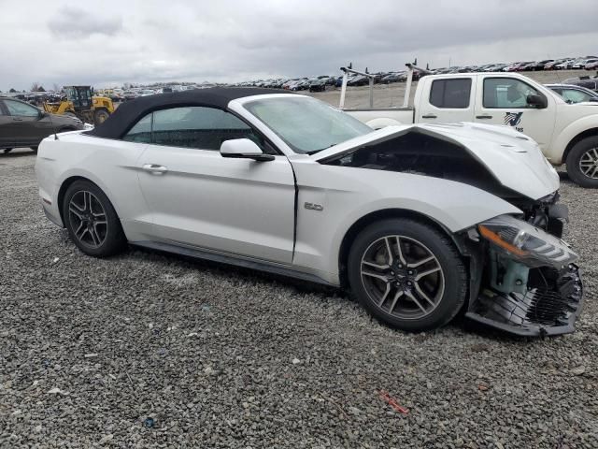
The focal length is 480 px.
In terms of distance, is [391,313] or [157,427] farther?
[391,313]

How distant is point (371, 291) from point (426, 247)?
48 cm

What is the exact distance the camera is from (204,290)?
142 inches

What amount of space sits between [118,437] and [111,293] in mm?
1662

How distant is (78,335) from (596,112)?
7499mm

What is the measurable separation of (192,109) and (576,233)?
3905 mm

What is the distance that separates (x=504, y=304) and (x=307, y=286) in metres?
1.41

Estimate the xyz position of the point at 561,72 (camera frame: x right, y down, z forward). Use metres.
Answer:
(22.32, -12.93, 40.69)

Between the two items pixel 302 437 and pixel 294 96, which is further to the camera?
pixel 294 96

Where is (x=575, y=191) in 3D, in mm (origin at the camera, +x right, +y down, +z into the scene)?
(4018, -483, 6953)

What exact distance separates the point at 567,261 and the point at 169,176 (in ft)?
9.00

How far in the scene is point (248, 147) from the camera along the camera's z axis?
3.15 meters

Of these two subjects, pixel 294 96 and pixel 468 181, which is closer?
pixel 468 181

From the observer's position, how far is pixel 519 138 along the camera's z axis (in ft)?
11.9

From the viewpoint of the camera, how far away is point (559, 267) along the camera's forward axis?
2535 millimetres

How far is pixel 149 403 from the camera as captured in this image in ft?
7.73

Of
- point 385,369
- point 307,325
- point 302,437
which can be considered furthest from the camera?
point 307,325

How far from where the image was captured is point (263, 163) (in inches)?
128

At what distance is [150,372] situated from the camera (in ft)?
8.54

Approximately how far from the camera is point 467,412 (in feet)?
7.34

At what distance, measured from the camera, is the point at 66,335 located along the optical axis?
3014mm

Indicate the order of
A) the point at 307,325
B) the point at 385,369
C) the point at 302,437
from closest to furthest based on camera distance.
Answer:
the point at 302,437 < the point at 385,369 < the point at 307,325

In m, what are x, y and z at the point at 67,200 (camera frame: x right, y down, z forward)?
(-2.11, -0.22, 4.35)
